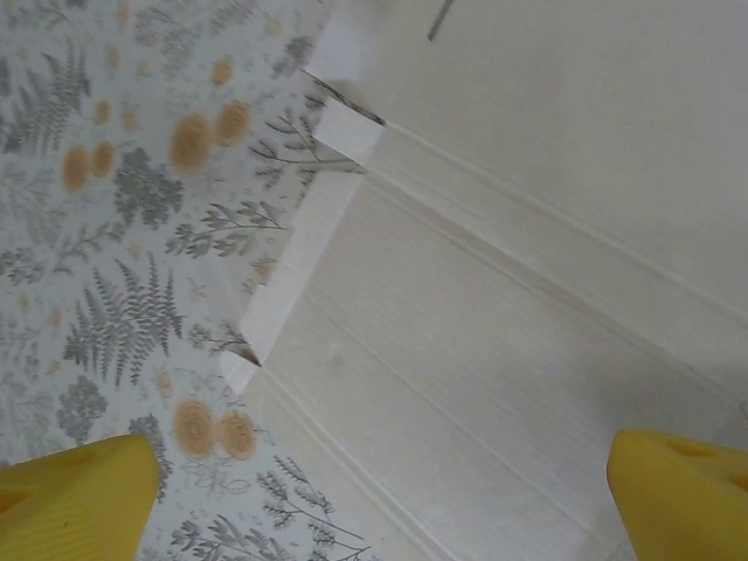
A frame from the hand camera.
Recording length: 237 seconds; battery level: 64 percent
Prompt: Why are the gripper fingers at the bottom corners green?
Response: They're yellow, not green.

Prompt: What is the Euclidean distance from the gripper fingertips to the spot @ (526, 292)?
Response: About 5.1 inches.

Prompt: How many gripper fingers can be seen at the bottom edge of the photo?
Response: Two gripper fingers can be seen.

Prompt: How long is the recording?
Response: The recording is 237 seconds long.

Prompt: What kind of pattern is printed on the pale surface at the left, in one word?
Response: Botanical

